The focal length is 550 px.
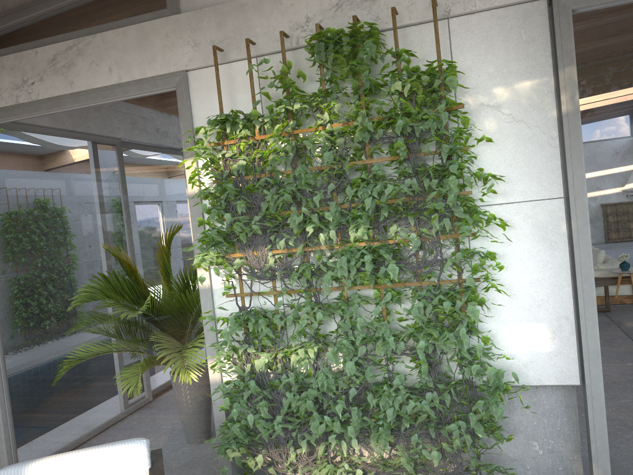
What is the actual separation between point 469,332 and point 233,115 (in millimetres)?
1678

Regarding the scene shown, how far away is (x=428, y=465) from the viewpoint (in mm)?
2840

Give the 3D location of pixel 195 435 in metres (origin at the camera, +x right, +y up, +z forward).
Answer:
(-0.76, -1.24, 3.43)

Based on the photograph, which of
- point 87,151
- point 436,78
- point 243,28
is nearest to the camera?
point 436,78

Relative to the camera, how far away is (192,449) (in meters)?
3.44

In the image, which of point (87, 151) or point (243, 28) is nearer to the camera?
point (243, 28)

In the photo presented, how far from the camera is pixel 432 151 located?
2.72 meters

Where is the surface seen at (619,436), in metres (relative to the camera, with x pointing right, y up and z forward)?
(1.50, -0.99, 2.72)

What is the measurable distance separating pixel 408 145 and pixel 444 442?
5.02 ft

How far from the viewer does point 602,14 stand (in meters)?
2.61

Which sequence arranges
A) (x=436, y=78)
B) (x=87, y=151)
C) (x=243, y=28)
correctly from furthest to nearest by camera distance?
(x=87, y=151), (x=243, y=28), (x=436, y=78)

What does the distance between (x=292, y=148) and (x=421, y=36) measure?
883 millimetres

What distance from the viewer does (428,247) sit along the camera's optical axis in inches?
109

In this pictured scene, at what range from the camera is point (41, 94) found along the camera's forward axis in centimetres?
351

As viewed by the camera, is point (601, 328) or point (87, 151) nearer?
point (601, 328)

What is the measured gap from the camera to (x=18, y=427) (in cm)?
384

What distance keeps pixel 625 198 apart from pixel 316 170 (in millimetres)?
1518

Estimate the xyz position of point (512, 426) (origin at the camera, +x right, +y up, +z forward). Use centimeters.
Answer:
(104, -100, 291)

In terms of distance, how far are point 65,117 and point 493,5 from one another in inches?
105

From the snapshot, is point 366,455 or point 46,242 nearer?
point 366,455

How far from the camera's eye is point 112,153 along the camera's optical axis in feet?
11.3

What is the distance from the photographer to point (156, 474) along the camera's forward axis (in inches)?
98.2

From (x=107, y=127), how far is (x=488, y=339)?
2.59 meters
